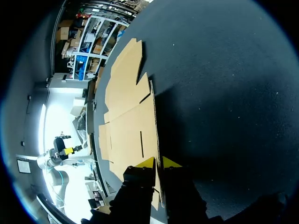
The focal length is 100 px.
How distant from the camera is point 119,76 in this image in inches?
10.37

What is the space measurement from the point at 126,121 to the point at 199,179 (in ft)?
0.565

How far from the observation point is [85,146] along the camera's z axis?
2429mm

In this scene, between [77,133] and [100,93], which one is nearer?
[100,93]

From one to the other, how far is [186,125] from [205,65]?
0.228 feet

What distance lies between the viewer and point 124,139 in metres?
0.214

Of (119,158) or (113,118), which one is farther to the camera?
(113,118)

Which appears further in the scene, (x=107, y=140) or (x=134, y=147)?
(x=107, y=140)

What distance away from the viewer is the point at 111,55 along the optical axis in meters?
0.471

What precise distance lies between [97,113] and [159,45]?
0.578 m

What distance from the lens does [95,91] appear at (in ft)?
6.532

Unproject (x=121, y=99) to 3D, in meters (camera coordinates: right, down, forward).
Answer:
(-0.066, -0.030, 0.229)

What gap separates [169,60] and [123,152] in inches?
8.29

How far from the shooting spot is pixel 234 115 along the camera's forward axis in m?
0.060

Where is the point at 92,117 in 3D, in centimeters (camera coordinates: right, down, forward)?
(-120.0, 8.1, 182.0)

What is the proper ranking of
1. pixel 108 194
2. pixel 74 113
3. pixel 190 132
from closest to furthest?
1. pixel 190 132
2. pixel 108 194
3. pixel 74 113

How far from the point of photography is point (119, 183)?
0.263 meters

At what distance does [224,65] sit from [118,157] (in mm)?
294

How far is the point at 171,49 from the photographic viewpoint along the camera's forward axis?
12.4 cm

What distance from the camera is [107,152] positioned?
338mm

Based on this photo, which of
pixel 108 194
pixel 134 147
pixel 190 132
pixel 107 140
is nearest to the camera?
pixel 190 132

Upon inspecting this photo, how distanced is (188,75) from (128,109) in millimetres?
136

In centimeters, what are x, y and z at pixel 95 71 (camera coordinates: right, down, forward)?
(-183.4, -139.3, 278.6)
